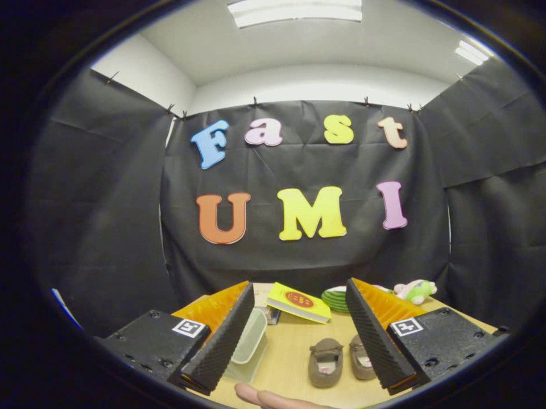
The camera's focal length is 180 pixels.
the yellow book located at (299, 302) depth: 60.4 cm.
depth to pixel (183, 170): 110.8 cm.
closer to viewer the green striped plate located at (334, 298) vs pixel (284, 133): The green striped plate located at (334, 298).
range to pixel (255, 257): 92.8 cm.
